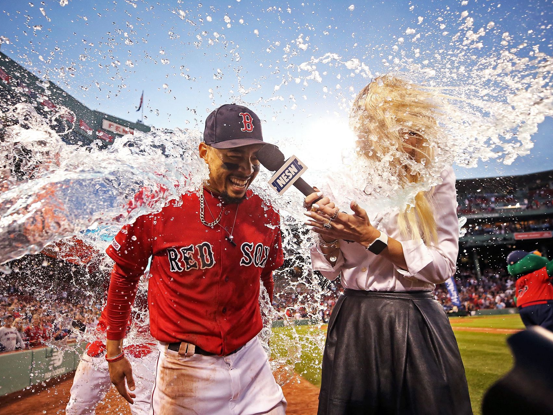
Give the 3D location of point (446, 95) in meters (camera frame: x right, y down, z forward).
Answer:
(0.84, -0.55, 1.80)

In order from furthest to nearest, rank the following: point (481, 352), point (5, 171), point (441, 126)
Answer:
point (481, 352), point (5, 171), point (441, 126)

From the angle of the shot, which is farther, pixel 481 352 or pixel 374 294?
pixel 481 352

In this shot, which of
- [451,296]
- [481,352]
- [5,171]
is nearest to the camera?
[5,171]

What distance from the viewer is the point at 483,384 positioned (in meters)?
5.98

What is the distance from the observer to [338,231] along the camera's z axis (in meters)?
1.68

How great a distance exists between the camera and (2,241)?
1.75 m

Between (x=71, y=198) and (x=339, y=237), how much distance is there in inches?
58.9

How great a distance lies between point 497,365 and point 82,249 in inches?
323

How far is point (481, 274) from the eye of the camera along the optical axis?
3020cm

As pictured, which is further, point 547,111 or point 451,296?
point 451,296

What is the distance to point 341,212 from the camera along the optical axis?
5.55 feet

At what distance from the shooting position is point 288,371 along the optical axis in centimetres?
836

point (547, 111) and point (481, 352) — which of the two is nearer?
point (547, 111)

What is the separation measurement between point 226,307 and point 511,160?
1.75 meters

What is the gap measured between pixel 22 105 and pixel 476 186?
1203 inches

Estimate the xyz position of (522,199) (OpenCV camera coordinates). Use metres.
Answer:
(20.86, -0.70, 31.02)

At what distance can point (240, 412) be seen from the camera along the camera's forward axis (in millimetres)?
2046

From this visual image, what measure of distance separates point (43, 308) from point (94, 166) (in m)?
11.3

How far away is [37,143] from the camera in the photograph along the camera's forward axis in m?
2.39

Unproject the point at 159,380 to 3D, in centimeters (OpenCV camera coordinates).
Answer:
(-68, 101, 209)

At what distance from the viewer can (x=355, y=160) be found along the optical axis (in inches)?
77.9

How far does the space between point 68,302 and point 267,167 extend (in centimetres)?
1634
